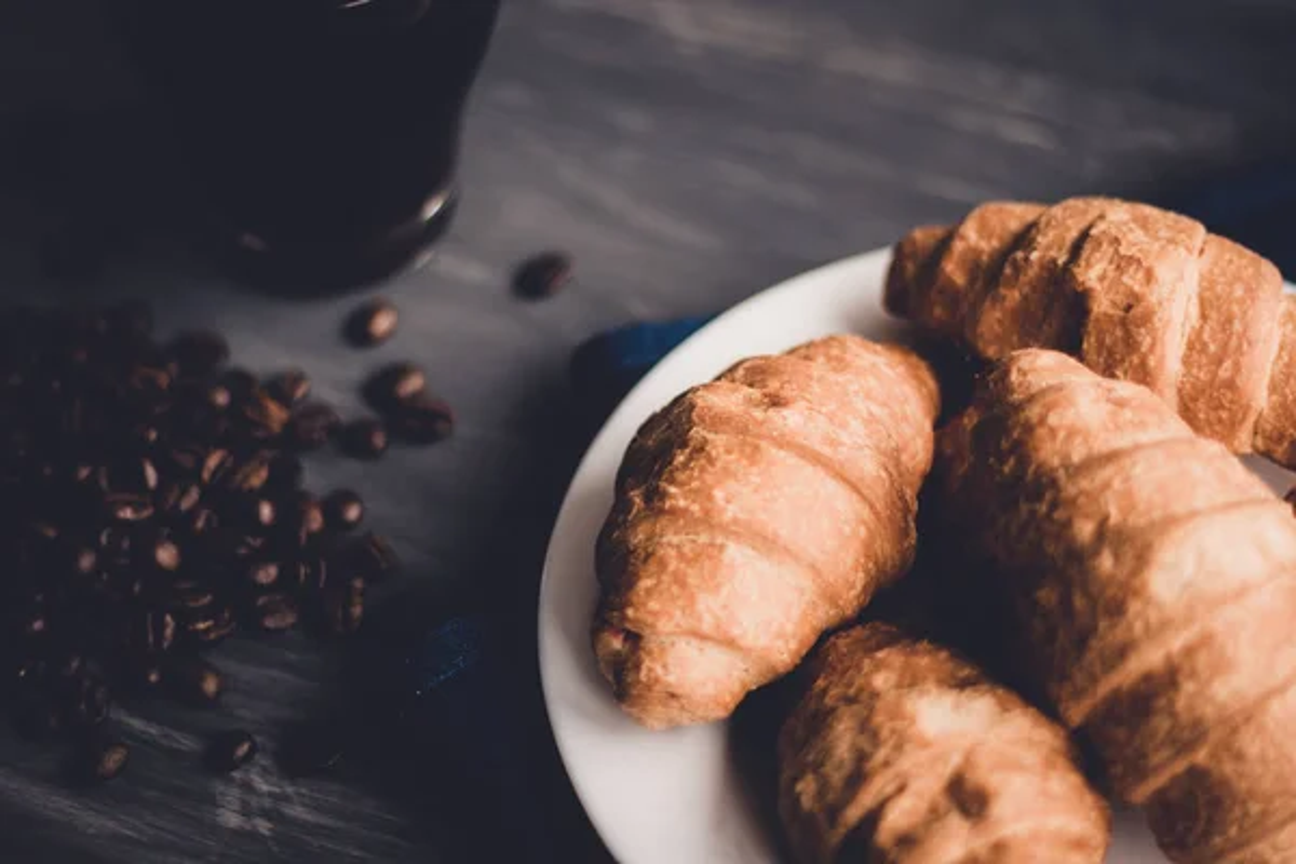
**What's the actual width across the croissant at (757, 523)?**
2 inches.

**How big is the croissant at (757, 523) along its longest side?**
3 inches.

